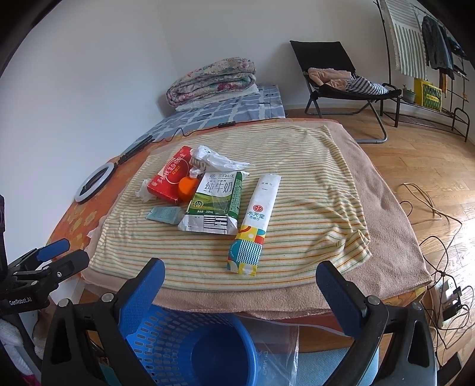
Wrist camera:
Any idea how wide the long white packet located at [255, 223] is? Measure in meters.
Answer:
Maybe 0.036 meters.
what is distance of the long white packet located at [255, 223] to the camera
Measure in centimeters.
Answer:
Close to 25.4 centimeters.
